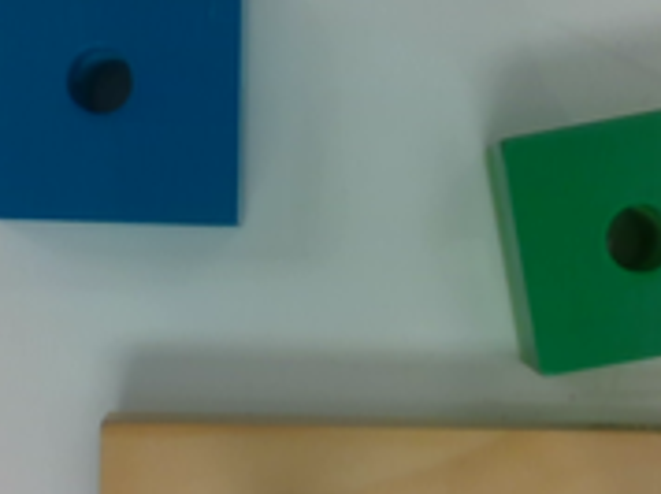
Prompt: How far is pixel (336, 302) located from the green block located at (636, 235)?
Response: About 3.2 inches apart.

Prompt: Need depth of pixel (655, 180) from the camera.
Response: About 10.9 inches.

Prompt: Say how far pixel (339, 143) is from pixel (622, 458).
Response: Looks like 4.3 inches.

